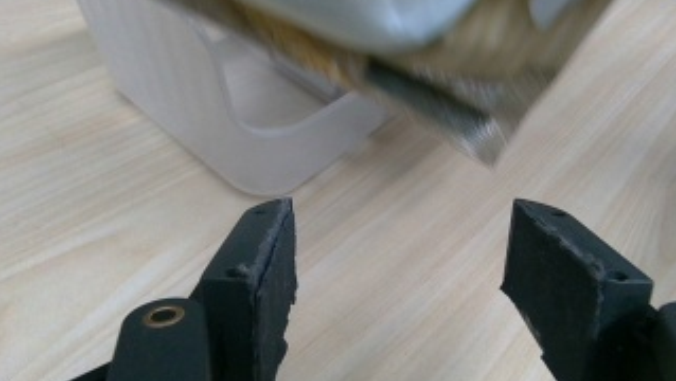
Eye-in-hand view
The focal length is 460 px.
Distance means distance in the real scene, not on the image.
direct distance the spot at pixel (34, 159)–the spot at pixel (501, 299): 23 centimetres
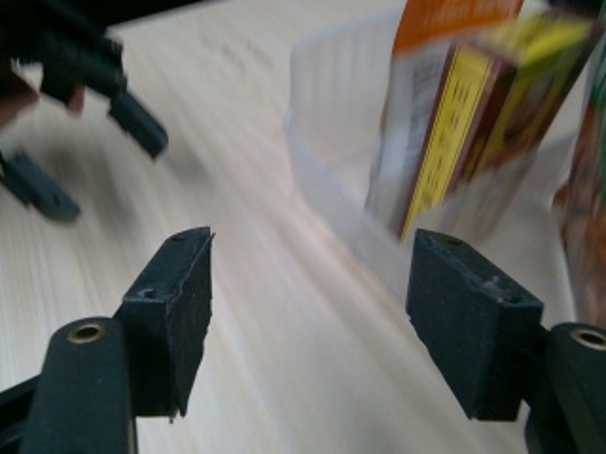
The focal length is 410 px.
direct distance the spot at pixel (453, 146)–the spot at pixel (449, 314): 11 centimetres
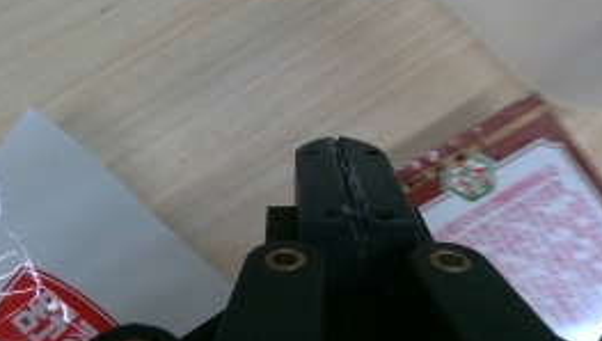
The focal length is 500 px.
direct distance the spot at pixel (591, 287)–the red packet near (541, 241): 2 centimetres
